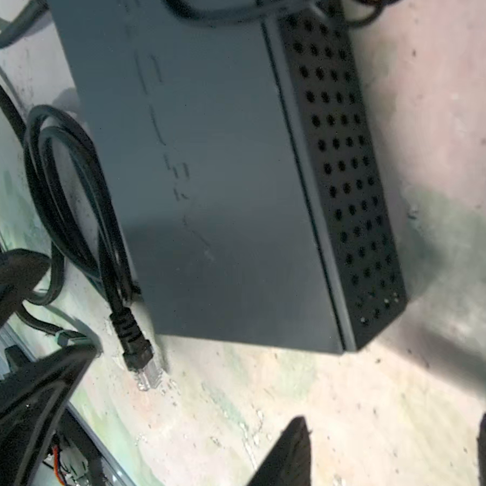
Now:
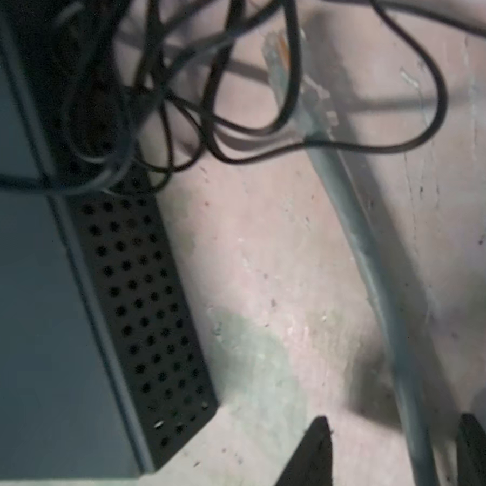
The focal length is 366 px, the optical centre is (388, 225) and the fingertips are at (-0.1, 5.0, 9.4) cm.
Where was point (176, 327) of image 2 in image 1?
[372, 203]
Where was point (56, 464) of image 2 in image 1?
[263, 329]
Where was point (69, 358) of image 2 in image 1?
[280, 219]
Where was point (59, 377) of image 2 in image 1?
[271, 240]
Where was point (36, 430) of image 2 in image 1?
[248, 294]
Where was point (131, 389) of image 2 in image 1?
[336, 257]
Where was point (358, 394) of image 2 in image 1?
out of view
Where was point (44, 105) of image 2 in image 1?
out of view
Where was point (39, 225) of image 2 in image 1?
[253, 62]
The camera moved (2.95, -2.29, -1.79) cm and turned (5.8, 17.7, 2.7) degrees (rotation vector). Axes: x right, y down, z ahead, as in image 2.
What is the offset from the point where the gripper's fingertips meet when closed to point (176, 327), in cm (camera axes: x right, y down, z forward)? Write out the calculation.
Same point in image 1: (372, 203)
Lens distortion: small, but non-square pixels can throw off triangulation
Estimated depth ≈ 10.6 cm
Right of the camera ≈ -6.2 cm
Down from the camera ≈ 2.8 cm
Offset = (right, down, depth) − fingertips = (-6.2, 2.8, 10.6) − (-0.1, 5.0, 9.4) = (-6.1, -2.2, 1.2) cm
Would closing now pinch that exact spot? no
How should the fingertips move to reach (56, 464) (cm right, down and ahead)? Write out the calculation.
Same point in image 1: (263, 329)
Lens distortion: small, but non-square pixels can throw off triangulation
Estimated depth ≈ 10.2 cm
Right of the camera ≈ -9.4 cm
Down from the camera ≈ 6.2 cm
Offset = (right, down, depth) − fingertips = (-9.4, 6.2, 10.2) − (-0.1, 5.0, 9.4) = (-9.3, 1.2, 0.8) cm
Would closing now pinch that exact spot? no
